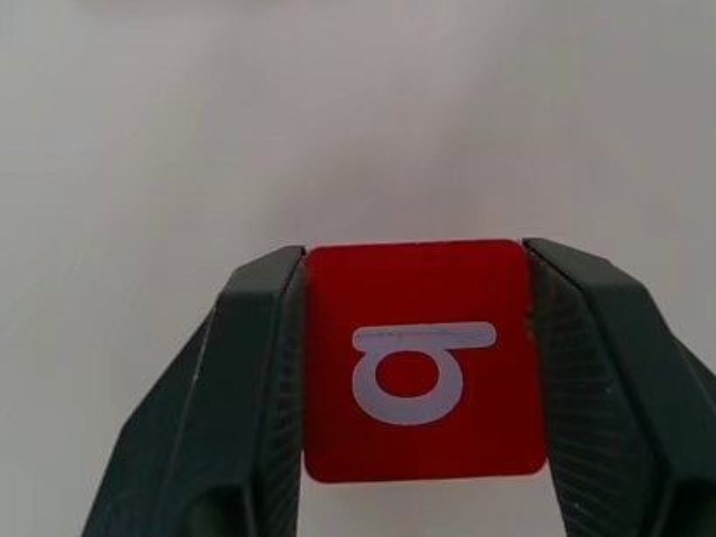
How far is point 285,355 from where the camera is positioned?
7.4 cm

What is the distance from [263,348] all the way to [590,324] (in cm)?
3.4

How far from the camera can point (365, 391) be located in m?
0.10

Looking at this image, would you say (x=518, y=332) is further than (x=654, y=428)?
Yes

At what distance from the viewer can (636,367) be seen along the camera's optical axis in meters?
0.07

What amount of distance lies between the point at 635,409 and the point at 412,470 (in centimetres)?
4.0

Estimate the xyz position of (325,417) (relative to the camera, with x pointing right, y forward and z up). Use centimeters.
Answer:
(-0.4, 9.6, -2.0)

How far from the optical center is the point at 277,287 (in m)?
0.08

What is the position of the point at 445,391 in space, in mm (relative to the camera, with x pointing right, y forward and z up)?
(12, 95, -17)

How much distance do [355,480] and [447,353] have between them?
0.85 inches

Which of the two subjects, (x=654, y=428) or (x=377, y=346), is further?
(x=377, y=346)

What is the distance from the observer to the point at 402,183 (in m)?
0.13

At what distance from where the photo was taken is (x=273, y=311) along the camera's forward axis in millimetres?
75

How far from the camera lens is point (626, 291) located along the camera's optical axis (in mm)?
74

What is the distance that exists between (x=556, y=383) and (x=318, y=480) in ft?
0.12

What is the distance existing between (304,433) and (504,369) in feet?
0.09

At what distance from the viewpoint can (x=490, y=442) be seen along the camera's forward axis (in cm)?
9.5

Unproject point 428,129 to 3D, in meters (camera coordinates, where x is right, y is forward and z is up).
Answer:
(0.014, 0.137, 0.028)

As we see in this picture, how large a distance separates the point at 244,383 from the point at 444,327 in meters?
0.04

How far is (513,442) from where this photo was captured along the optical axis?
0.10m
